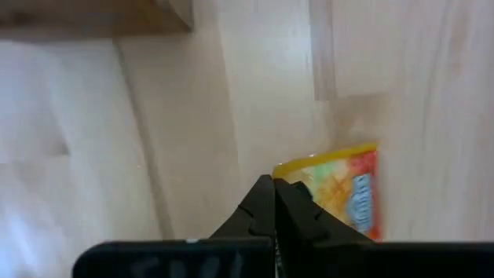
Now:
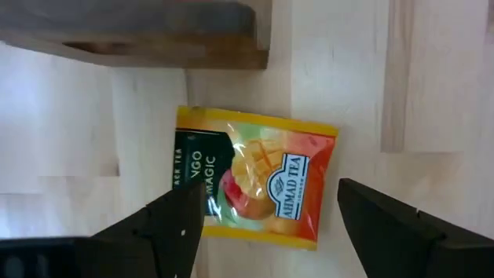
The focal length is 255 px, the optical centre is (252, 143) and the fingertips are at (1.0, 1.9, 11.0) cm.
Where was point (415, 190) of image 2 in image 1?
[351, 132]
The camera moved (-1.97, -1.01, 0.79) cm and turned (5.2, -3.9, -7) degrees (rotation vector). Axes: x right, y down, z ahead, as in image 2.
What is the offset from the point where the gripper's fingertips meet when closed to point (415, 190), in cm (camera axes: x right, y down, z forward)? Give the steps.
Match in image 1: (351, 132)
Lens distortion: small
Without the rotation = (351, 132) rotated by (-5.2, 3.9, 7) degrees = (371, 169)
Shift in x = 371 - 415 = -44 px
Pixels from centre = 371 - 252 = 119 px
Depth = (focal length * move right - pixels from centre * move ahead) / shift = (255 * (-1.97) - 119 * 0.79) / (-44) = (-502.35 - 94.01) / (-44) = -596.36 / (-44) = 13.6 cm
Right of the camera = (x - centre x) * depth / focal length = (415 - 252) * 13.6 / 255 = 8.7 cm
Down from the camera = (y - centre y) * depth / focal length = (190 - 143) * 13.6 / 255 = 2.5 cm
From the fingertips = (right, down, depth) - fingertips = (8.7, 2.5, 13.6) - (1.0, 1.9, 11.0) = (7.7, 0.6, 2.6) cm
If I closed now, would that point be between the fingertips? no
